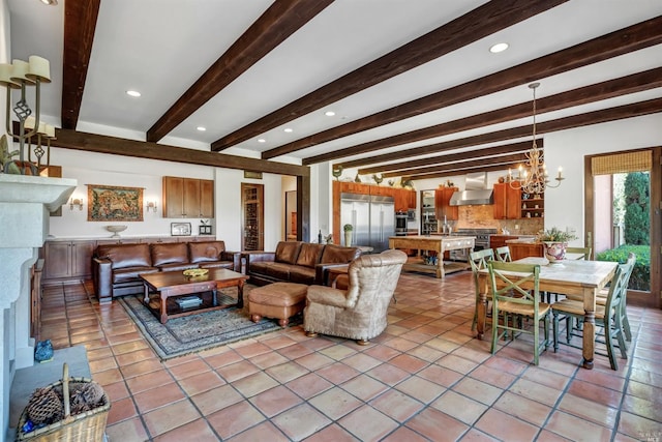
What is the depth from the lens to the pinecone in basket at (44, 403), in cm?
142.8
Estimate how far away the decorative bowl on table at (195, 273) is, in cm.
432.4
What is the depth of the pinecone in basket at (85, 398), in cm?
153.5
